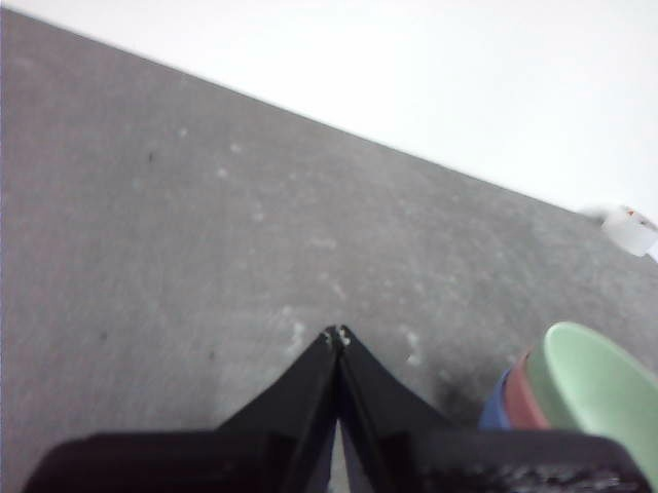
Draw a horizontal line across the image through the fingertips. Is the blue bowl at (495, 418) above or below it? Below
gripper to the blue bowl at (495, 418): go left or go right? Right
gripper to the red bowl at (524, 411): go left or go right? Right
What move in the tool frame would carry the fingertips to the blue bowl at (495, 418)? Right by 11.3 cm, down by 16.0 cm, forward by 15.6 cm
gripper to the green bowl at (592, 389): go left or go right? Right
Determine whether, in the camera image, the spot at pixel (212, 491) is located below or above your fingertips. Below
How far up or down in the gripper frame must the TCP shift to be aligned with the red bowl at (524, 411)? Down by 13.8 cm
